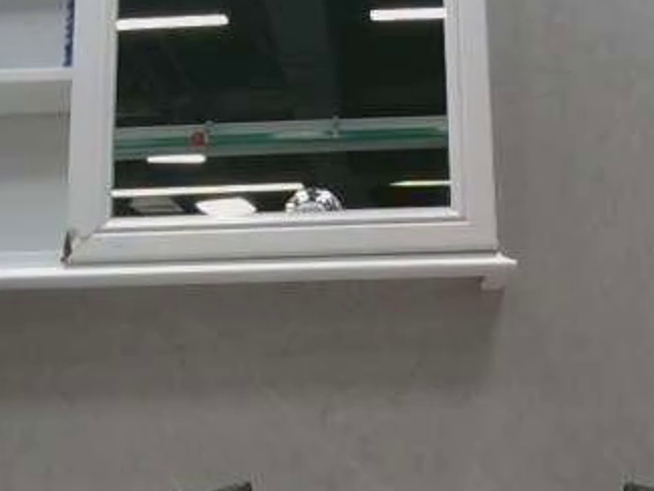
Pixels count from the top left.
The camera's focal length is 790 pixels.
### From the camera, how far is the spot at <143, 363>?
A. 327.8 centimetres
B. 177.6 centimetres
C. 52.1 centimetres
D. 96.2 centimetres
D. 96.2 centimetres

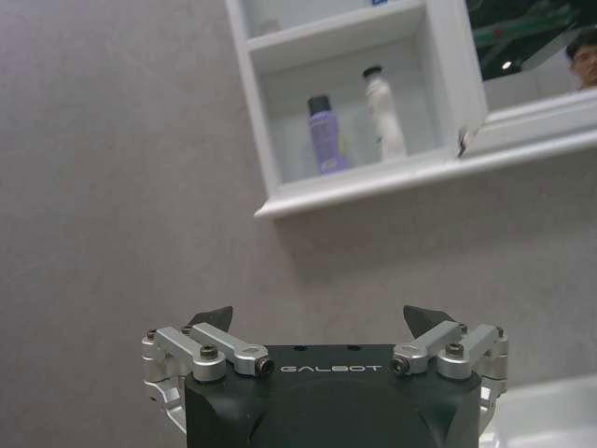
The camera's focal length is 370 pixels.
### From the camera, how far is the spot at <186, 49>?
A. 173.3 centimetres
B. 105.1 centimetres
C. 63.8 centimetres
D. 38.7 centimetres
C. 63.8 centimetres

